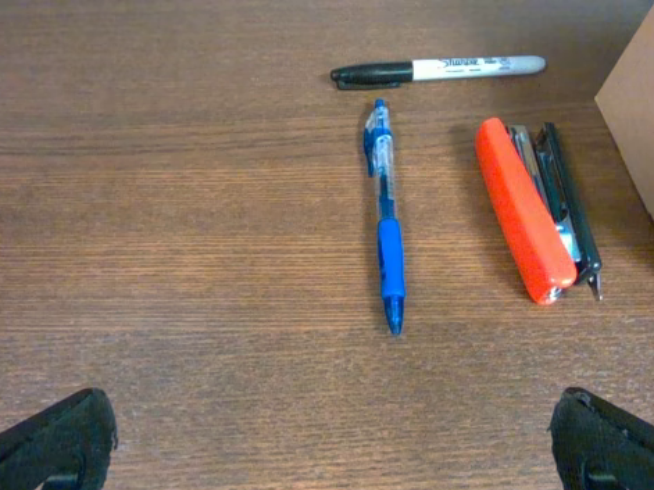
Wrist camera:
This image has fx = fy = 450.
What is the blue pen near (375, 136)'s position relative to the fingertips, in the tool frame in m? Count right and down and forward as positive.
Answer:
[0.021, -0.018, 0.185]
